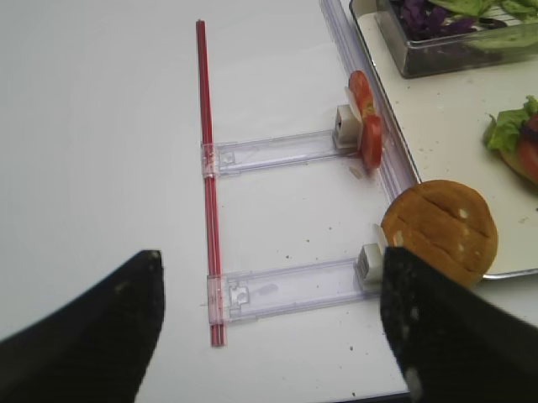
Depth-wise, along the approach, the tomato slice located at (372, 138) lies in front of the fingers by 231 millimeters.
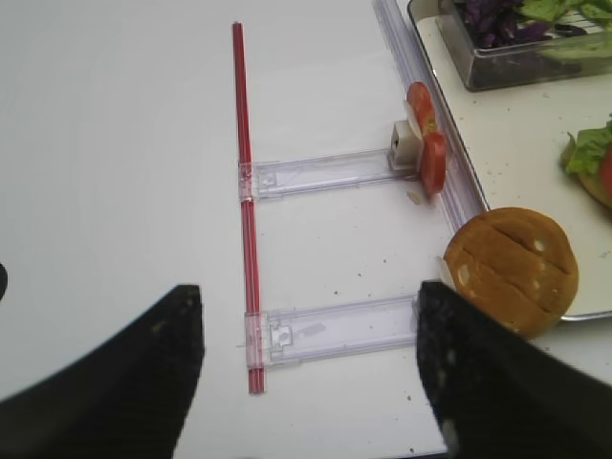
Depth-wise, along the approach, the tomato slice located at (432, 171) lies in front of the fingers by 231 millimeters.
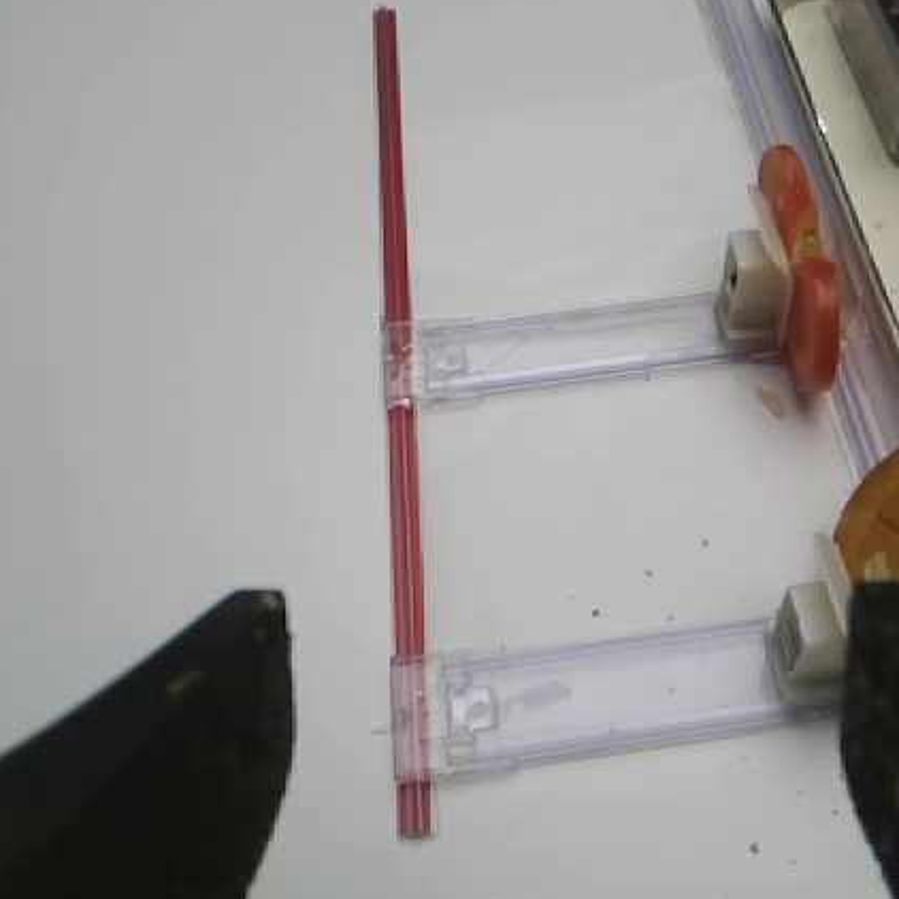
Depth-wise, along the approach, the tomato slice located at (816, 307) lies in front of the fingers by 231 millimeters.
